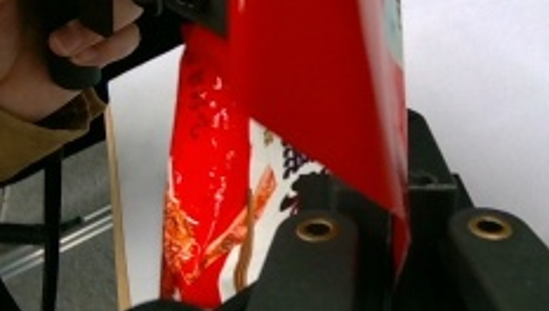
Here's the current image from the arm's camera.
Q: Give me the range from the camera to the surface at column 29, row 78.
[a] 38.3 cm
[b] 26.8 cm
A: [b] 26.8 cm
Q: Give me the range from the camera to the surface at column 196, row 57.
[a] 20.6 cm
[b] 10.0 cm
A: [a] 20.6 cm
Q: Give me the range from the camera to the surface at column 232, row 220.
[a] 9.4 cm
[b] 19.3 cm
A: [b] 19.3 cm
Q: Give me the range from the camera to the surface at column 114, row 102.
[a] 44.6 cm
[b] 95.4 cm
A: [a] 44.6 cm
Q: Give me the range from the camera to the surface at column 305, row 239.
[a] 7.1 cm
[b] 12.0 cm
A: [a] 7.1 cm
